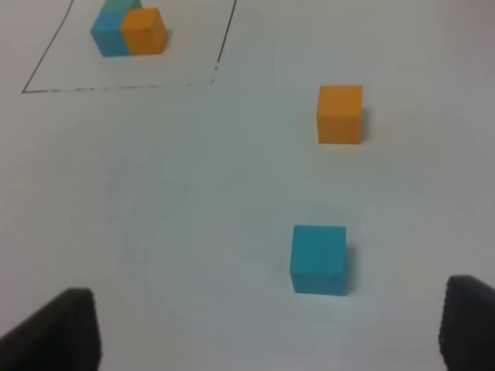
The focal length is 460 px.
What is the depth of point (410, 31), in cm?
55.1
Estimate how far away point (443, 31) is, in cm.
54.1
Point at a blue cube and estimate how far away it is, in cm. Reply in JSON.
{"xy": [319, 259], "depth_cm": 35.3}
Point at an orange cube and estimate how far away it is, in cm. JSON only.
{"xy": [340, 114], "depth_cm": 43.3}
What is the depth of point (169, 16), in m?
0.667
